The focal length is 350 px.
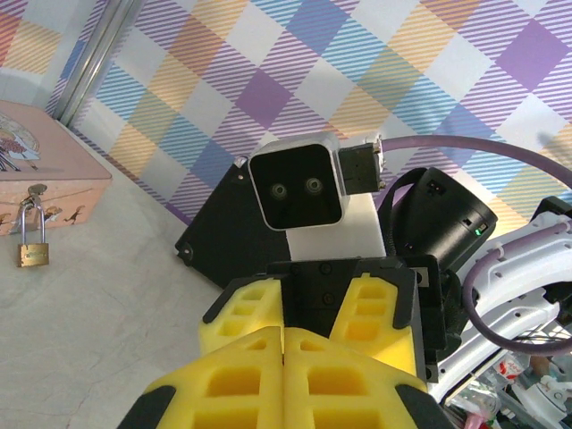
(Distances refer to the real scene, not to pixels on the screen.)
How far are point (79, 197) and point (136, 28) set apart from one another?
443 millimetres

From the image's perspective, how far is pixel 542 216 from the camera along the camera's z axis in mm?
367

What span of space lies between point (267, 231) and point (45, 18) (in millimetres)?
536

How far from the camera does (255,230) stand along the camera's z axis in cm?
56.4

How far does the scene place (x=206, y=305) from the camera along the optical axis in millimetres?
556

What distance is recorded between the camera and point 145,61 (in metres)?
0.737

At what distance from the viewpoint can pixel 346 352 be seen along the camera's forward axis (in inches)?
2.98

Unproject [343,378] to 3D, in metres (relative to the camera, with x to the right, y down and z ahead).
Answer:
(0.013, 0.033, 0.071)

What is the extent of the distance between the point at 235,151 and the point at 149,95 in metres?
0.223

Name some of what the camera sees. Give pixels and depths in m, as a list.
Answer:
- small brass padlock (33, 244): 0.401 m
- pink tin (40, 157): 0.436 m

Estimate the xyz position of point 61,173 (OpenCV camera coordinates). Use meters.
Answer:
(-0.276, -0.053, 0.438)

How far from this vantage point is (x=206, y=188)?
0.777 meters

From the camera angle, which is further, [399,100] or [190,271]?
[399,100]

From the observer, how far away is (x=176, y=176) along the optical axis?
0.782 metres

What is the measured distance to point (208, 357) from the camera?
0.242ft

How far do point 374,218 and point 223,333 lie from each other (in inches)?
3.53

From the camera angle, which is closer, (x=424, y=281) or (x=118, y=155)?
(x=424, y=281)

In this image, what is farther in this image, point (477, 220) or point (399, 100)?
point (399, 100)
